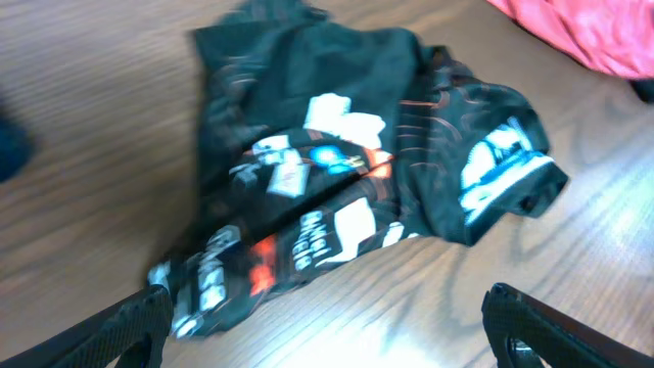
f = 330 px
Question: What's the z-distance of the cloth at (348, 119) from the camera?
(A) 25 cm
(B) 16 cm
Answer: (A) 25 cm

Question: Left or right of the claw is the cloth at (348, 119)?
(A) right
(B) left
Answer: (A) right

